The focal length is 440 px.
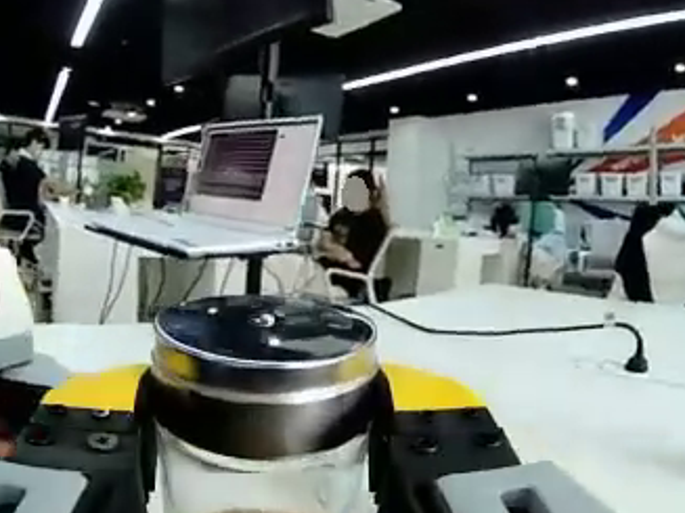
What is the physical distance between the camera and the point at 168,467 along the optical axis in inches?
3.73

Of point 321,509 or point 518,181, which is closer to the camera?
point 321,509

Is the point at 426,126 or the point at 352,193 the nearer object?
the point at 352,193

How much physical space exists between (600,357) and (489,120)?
5443mm

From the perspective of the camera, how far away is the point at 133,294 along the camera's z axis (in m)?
1.921

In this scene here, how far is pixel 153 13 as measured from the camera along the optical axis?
3.642 meters

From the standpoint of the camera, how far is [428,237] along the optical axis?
3.718 metres

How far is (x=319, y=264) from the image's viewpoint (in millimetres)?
2643

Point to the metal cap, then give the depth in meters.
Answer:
(267, 344), 0.091 meters

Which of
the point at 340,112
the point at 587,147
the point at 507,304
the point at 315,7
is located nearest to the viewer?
the point at 315,7

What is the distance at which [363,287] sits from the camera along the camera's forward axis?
8.713ft

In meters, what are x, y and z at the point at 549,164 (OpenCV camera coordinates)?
(1.867, -0.721, 3.575)

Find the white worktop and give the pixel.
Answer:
(604,444)

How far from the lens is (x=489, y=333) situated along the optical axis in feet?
2.236

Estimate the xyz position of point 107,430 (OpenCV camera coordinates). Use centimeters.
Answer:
(-4.2, 3.6, 7.2)

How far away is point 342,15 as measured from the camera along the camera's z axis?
3.146 m

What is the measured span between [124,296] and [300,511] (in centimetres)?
207.0

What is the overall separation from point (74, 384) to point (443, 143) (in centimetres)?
595.1

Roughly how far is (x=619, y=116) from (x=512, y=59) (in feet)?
5.030

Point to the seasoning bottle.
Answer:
[267, 497]
